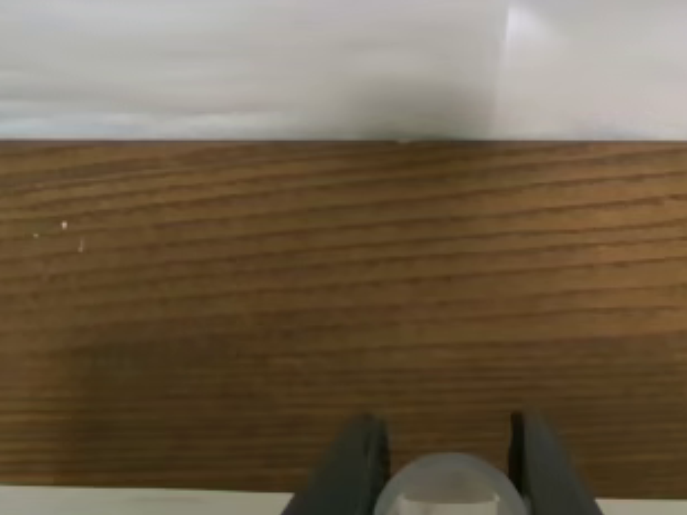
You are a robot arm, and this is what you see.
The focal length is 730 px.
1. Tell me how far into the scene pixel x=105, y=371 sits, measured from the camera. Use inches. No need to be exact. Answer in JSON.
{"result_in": 9}
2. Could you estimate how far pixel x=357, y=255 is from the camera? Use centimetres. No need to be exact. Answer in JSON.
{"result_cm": 25}
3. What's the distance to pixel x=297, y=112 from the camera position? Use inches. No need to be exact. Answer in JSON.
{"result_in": 10}
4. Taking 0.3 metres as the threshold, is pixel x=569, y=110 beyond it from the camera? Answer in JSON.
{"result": false}
